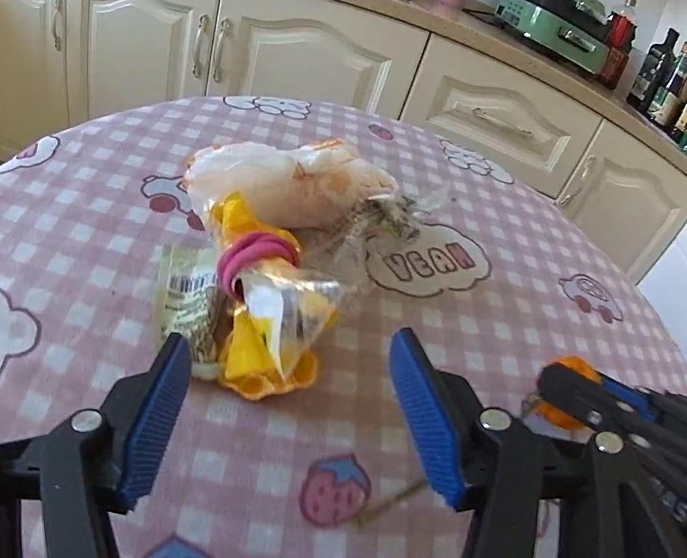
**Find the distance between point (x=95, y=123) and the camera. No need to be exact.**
25 cm

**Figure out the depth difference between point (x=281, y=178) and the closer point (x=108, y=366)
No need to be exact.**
4 cm

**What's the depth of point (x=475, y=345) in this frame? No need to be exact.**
22 cm

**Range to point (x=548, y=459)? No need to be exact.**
8 cm

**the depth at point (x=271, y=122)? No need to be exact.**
31 cm

